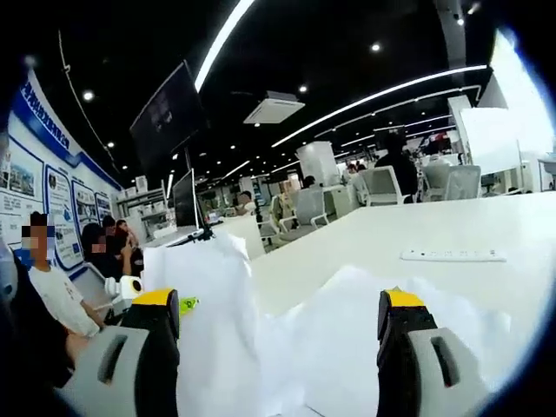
Which is at a greater distance from the camera, the monitor @ (184, 201) or the long white table @ (417, 230)?
=> the monitor
Of the spot at pixel (160, 307) and the spot at pixel (395, 260), which one is farther from the camera?
=> the spot at pixel (395, 260)
The spot at pixel (302, 240) — depth? A rough figure will do.
=> 741 mm
What distance is the spot at pixel (386, 238) from the camera at? A rough figure will do.
=> 504 mm
Depth to the spot at pixel (397, 295), please. A rough figure will do.
=> 84 mm
Determine whether the spot at pixel (381, 180) or the spot at pixel (153, 227) is closer to the camera.
=> the spot at pixel (381, 180)
Find the real distance, not the image one, between the spot at pixel (381, 180) and the long white table @ (417, 230). A rough figure will do.
=> 1425 mm
